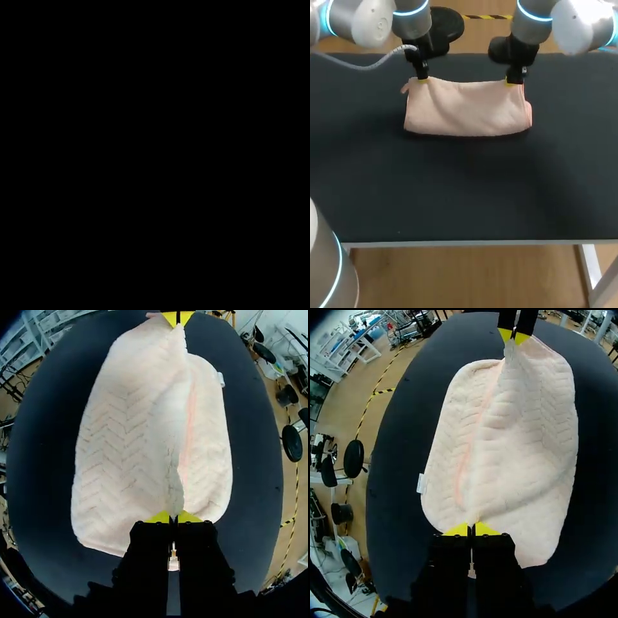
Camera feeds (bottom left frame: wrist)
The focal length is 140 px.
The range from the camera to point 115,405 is 17.3 cm.
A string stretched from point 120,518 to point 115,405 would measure 15.0 cm.
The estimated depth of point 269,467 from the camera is 19.1 cm.
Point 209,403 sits 20.0 cm from the camera.
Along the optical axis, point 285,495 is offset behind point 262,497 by 65.0 cm.
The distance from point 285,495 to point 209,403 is 142.6 cm.
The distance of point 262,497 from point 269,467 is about 6.1 cm.
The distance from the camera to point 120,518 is 15.5 cm.
